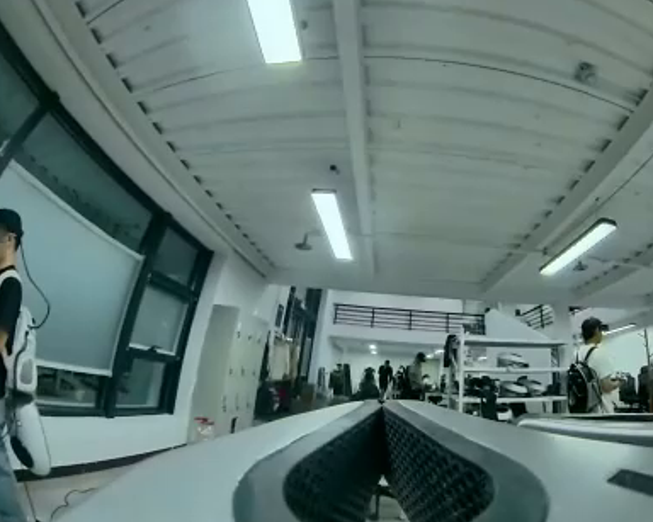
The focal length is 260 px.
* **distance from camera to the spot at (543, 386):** 269.6 centimetres
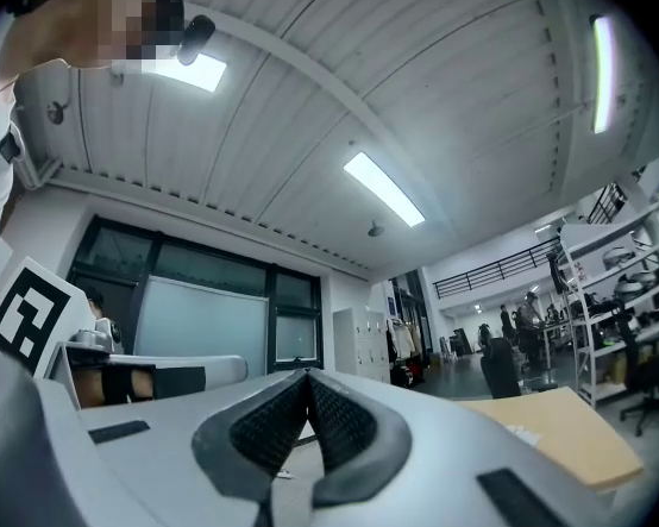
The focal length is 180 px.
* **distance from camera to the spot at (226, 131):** 120.5 centimetres
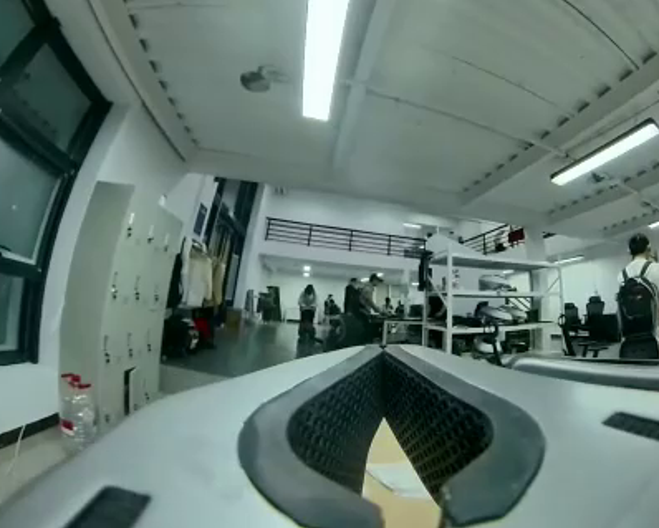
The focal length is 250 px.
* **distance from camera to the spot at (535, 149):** 178.7 centimetres
